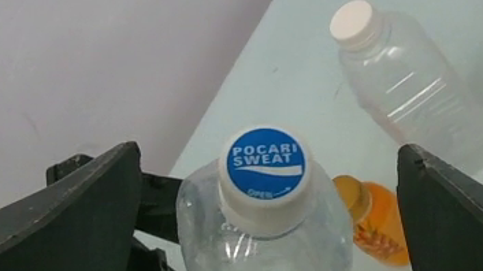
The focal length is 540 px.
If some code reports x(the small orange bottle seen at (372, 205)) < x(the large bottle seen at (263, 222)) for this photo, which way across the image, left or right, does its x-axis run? Left.
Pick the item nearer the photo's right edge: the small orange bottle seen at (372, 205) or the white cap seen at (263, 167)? The small orange bottle.
